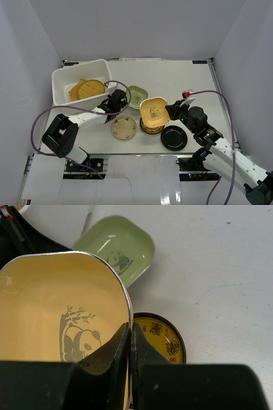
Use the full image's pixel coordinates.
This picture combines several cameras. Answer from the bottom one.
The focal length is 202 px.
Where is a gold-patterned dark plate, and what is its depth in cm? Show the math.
Position in the image: (162, 339)
Opposite edges: (140, 312), (185, 358)
Span in the image = √((185 - 140)² + (358 - 312)²) = 64 px
Physical span ≈ 10.9 cm
Depth = focal length · physical span / span in the image = 202 · 10.9 / 64 = 34.4 cm
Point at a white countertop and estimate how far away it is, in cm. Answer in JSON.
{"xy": [231, 257], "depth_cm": 35.8}
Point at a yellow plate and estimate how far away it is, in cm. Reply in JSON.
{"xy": [52, 308], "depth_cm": 19.7}
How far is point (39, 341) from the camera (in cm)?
20.1
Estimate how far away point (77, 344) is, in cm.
18.6
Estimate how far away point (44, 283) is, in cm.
19.1
